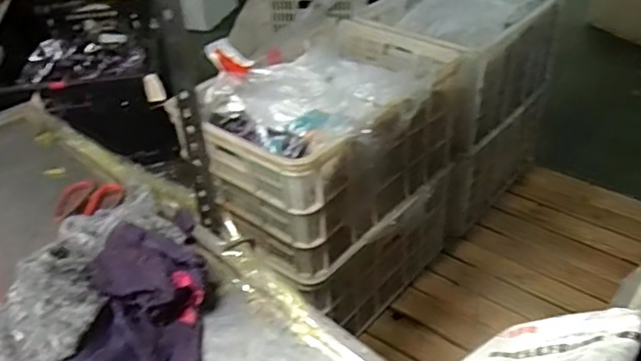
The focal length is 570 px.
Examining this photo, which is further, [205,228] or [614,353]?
[205,228]

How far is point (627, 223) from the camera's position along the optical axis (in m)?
1.77

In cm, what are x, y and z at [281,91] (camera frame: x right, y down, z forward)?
(-7.4, -17.1, 112.4)

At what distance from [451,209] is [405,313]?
334 mm

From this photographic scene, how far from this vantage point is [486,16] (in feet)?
5.58

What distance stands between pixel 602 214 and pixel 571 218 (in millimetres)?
115

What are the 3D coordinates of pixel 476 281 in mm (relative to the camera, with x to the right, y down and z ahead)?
(459, 297, 1613)

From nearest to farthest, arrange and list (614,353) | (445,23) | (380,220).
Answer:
(614,353), (380,220), (445,23)

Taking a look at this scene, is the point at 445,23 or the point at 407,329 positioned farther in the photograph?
the point at 445,23

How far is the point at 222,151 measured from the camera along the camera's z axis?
3.889 ft

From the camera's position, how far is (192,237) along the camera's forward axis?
78.6 cm

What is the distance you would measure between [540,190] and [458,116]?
665 mm

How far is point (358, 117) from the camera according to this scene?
1086 mm

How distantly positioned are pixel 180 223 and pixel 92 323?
0.616 ft

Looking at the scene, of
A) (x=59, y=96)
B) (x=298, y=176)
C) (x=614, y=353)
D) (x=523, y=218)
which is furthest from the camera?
(x=523, y=218)

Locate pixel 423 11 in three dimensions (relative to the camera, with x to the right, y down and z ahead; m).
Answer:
(0.298, -0.481, 1.635)

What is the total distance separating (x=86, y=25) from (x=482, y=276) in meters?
1.29

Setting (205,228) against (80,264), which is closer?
(80,264)

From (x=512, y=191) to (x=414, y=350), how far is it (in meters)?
0.76

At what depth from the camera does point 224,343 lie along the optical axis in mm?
670

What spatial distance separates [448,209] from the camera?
1600 mm

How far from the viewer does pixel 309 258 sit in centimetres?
119.6

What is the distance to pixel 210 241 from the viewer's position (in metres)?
0.79
